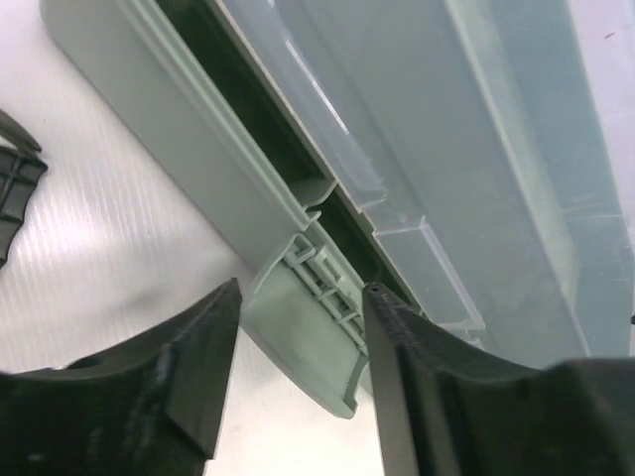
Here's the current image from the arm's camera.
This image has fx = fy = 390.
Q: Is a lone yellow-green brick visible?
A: no
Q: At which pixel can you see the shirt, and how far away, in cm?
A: This photo doesn't show any shirt.
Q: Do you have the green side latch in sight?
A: yes
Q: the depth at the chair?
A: I don't see a chair.
